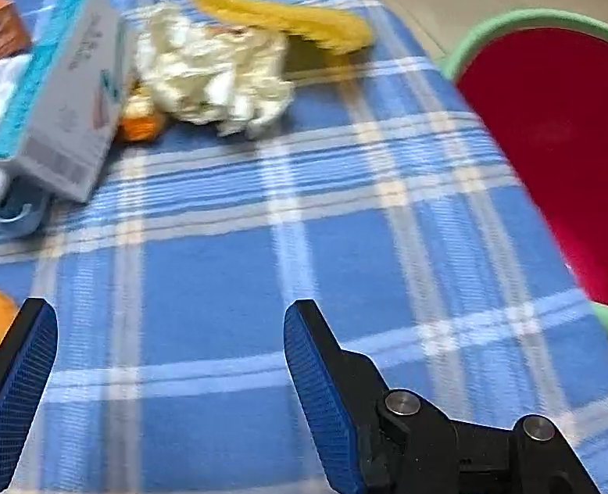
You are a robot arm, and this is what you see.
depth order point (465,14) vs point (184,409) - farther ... point (465,14)
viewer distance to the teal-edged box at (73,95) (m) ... 0.179
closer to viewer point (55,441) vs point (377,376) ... point (377,376)
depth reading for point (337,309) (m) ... 0.179
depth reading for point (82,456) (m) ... 0.146
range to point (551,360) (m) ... 0.164
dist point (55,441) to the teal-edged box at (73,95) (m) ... 0.141
